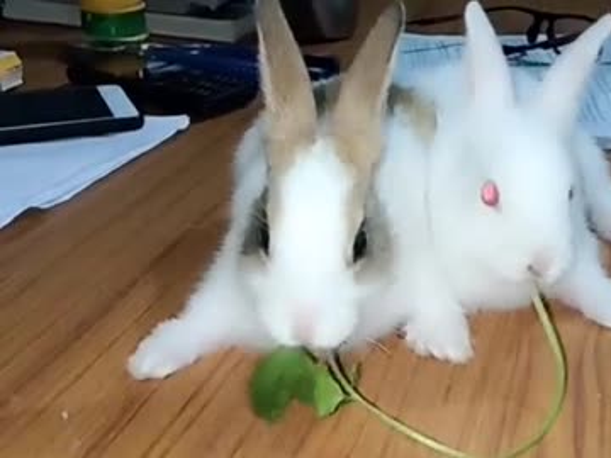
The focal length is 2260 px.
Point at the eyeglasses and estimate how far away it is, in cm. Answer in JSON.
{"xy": [533, 31], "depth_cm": 170.3}
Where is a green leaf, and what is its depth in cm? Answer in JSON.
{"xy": [282, 382], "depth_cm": 110.0}
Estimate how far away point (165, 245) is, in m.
1.27
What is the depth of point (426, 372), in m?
1.14
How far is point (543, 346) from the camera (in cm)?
117.4
